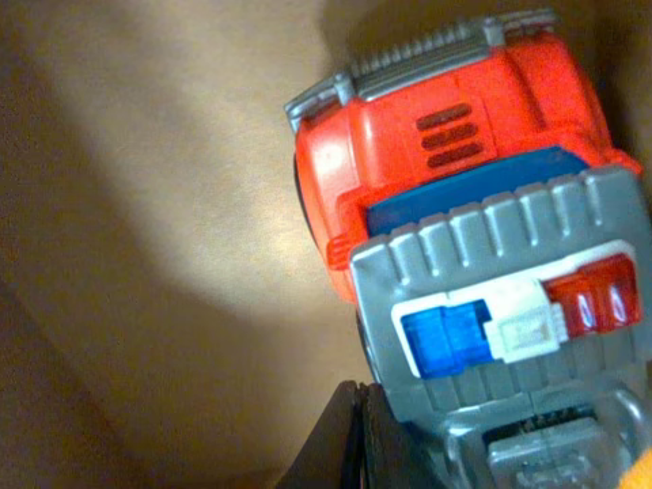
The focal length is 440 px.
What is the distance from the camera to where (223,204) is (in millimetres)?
129

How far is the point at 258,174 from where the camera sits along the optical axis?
0.12 meters

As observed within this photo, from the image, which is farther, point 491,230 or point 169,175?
point 169,175

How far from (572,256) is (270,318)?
0.320 feet

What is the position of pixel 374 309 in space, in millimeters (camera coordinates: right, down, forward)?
(8, 11, 76)

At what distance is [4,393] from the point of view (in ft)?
0.46

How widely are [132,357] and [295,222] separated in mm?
77

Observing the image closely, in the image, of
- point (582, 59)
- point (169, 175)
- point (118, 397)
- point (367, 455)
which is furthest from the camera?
point (118, 397)

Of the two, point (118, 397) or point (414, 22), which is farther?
point (118, 397)

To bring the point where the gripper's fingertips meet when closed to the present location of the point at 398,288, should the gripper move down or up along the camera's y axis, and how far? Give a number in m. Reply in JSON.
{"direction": "up", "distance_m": 0.027}

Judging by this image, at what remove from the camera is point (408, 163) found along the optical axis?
0.269ft

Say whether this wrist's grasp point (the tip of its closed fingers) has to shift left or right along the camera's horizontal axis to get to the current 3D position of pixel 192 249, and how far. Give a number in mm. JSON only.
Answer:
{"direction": "left", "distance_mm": 48}

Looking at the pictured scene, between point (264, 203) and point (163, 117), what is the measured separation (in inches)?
1.35

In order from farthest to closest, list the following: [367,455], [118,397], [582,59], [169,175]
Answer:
[118,397]
[169,175]
[582,59]
[367,455]

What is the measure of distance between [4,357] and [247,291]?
2.99 inches

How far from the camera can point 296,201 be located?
0.415 feet

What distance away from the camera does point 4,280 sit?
0.476ft

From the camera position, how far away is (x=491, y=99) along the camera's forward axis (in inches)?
3.08

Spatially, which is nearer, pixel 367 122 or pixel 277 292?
pixel 367 122

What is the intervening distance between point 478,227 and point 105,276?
118 millimetres

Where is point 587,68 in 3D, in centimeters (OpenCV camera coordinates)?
(6.6, -4.4, 10.4)

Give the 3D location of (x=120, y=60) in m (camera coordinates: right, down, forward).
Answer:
(-0.051, -0.046, 0.114)

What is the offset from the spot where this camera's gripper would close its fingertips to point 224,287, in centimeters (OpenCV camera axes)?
(-3.9, -2.1, 4.6)

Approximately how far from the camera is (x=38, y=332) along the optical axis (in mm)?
152

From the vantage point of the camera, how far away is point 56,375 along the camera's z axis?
154 millimetres

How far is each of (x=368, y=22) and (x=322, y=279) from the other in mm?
72

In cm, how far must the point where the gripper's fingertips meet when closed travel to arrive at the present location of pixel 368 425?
2.3
